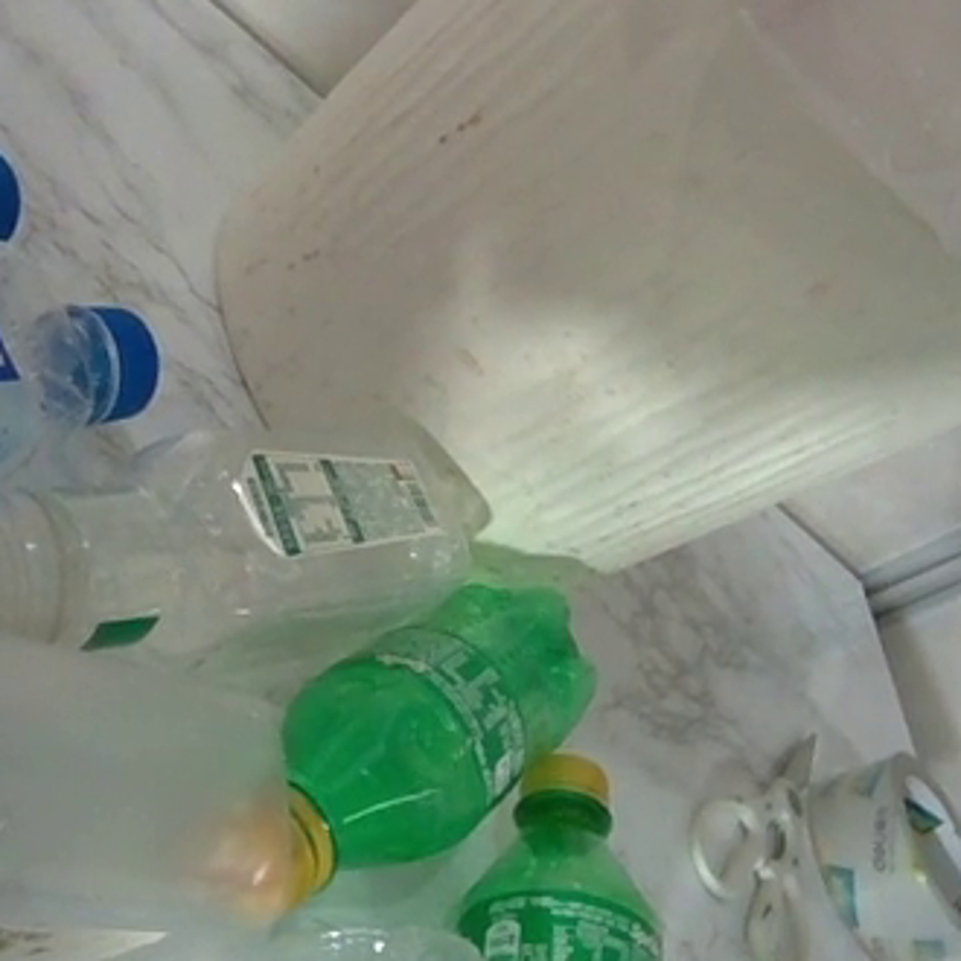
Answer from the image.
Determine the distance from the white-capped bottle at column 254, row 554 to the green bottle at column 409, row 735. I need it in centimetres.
approx 6.4 centimetres
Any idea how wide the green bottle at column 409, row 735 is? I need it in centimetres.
I'd put it at 5.8 centimetres.
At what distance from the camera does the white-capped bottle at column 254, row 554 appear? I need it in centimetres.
That's 29.0 centimetres.
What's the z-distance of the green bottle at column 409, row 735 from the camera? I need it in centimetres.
It's 30.3 centimetres away.
